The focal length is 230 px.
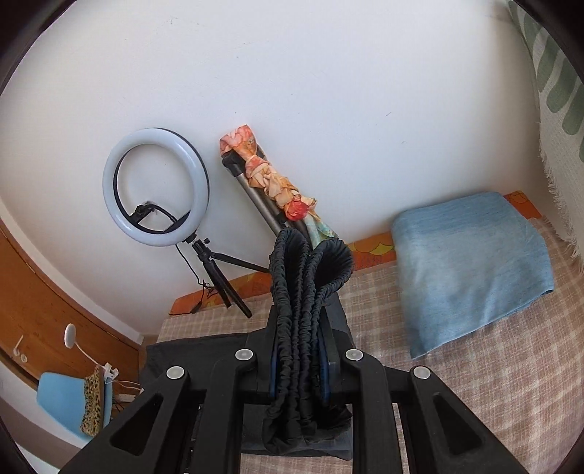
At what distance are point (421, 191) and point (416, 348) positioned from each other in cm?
28.2

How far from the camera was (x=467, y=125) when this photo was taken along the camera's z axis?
24.8cm

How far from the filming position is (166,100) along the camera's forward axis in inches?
10.84

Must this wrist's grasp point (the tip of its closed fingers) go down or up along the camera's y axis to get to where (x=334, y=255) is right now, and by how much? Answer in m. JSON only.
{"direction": "up", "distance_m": 0.035}

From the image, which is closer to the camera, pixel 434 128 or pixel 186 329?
pixel 434 128

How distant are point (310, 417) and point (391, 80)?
0.382 meters

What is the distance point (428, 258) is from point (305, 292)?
284 mm

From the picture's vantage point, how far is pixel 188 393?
2.38 inches

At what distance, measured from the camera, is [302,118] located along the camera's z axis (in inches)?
12.02

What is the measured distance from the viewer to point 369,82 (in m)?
0.246

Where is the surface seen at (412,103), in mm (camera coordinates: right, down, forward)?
(179, -229, 254)

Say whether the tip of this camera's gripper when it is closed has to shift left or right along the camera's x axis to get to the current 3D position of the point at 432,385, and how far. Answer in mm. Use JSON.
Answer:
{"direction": "right", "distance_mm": 45}

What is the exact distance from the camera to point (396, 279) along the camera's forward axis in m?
0.370

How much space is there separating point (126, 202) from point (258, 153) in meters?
0.379

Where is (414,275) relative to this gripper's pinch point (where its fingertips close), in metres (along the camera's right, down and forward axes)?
(0.176, -0.001, 0.172)

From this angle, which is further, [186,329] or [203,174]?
[186,329]

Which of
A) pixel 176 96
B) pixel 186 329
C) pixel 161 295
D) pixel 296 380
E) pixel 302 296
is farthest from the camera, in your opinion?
pixel 161 295

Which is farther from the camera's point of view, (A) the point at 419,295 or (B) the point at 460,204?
(B) the point at 460,204

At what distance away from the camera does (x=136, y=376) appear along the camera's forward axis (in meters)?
1.250

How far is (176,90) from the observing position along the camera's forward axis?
26.4cm

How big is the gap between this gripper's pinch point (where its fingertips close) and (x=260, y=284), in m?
0.457

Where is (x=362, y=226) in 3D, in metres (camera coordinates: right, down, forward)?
(0.139, -0.053, 0.455)

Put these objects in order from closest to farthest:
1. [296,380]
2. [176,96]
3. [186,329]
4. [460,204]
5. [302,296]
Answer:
1. [296,380]
2. [302,296]
3. [176,96]
4. [460,204]
5. [186,329]

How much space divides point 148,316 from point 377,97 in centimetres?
148.3

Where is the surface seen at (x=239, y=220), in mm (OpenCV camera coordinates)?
(-123, -70, 477)

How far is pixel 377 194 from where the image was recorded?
392mm

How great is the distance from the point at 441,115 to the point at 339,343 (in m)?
0.374
